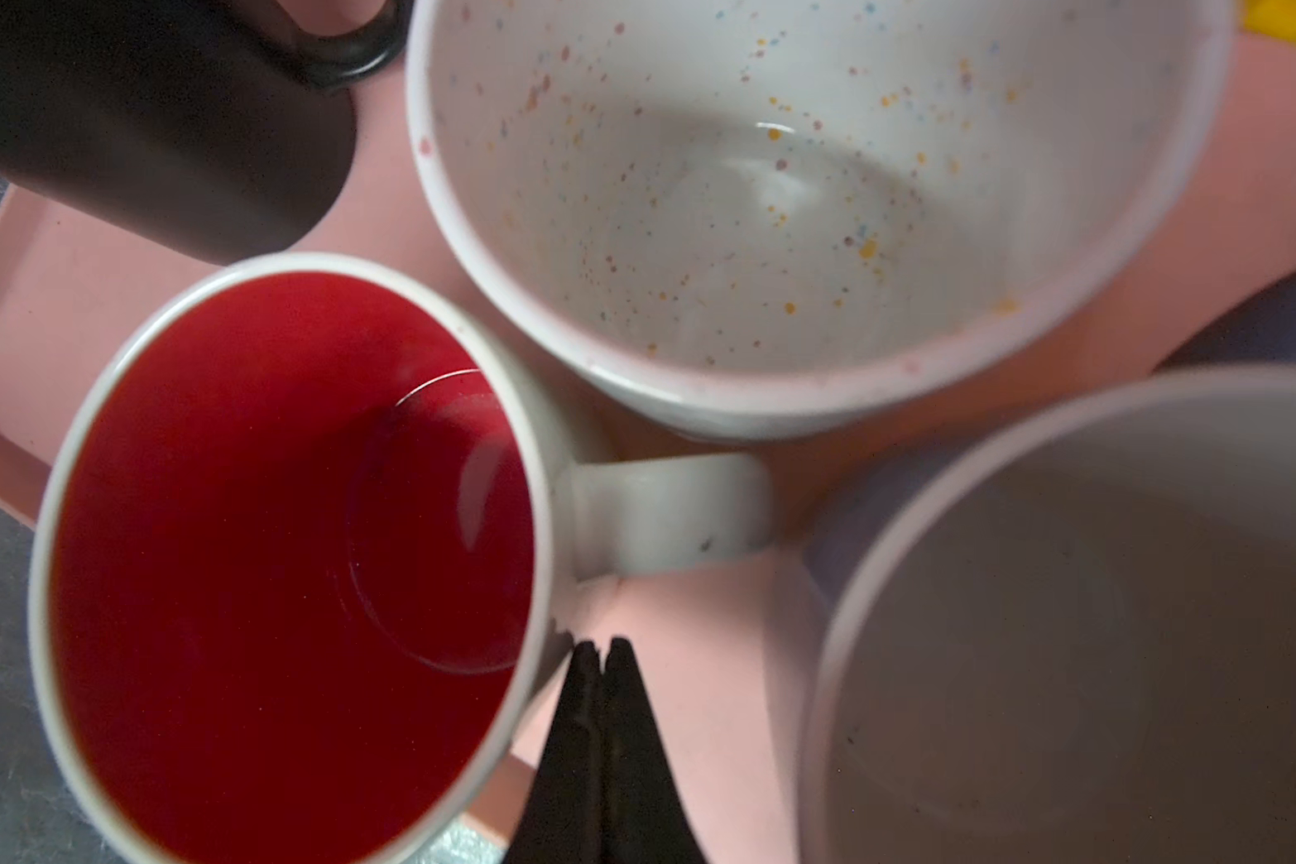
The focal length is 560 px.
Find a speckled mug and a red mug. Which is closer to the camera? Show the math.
Speckled mug: at (809, 127), depth ≈ 14.1 cm
Red mug: at (230, 630), depth ≈ 11.0 cm
Depths: 11.0 < 14.1
Closer to the camera: red mug
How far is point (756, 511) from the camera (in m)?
0.091
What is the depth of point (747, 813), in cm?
13.1
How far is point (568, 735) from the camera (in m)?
0.072
